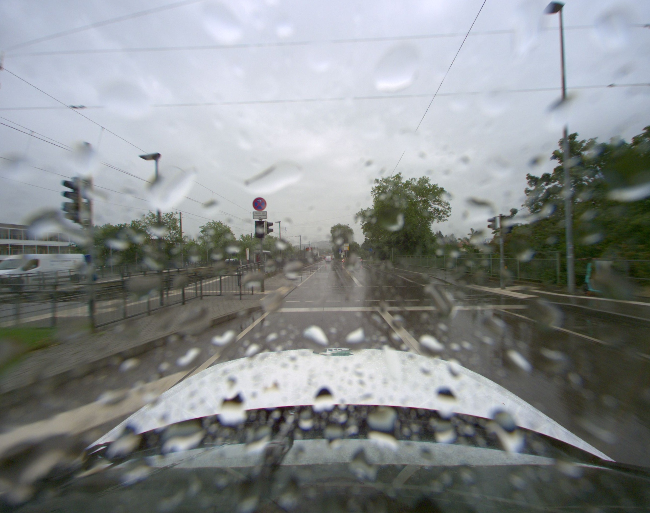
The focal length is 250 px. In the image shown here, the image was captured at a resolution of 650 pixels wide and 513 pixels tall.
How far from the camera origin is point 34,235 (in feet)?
241

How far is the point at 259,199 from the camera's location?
10.6m

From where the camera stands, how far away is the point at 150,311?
20.8 ft

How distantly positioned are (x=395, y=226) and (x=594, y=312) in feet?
95.7

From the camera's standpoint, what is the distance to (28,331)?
4.25 meters

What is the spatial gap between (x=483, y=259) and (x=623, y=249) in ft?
22.6

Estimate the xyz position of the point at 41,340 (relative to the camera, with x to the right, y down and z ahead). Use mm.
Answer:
(-4601, 1349, 4073)

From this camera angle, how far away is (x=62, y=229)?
263 ft

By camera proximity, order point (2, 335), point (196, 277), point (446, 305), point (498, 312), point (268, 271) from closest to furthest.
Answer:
point (2, 335), point (498, 312), point (446, 305), point (196, 277), point (268, 271)

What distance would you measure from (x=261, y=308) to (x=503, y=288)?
9942 mm

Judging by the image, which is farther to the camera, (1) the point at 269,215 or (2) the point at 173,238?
(2) the point at 173,238

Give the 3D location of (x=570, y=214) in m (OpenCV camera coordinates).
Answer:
(9.72, -1.64, 9.49)

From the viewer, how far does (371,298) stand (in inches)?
349

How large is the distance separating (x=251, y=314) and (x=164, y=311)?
7.30ft

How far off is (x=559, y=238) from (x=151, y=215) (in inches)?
2227

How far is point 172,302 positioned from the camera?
7136 millimetres

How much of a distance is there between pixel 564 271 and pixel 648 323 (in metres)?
5.28

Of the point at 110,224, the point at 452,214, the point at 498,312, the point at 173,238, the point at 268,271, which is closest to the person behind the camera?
the point at 498,312

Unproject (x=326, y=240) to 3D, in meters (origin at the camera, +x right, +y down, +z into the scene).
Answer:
(0.37, -3.60, 56.85)

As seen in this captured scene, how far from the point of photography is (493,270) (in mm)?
13522

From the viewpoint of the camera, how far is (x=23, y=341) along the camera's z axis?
3.97m

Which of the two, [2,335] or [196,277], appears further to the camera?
[196,277]

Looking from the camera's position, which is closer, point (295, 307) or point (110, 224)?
point (295, 307)
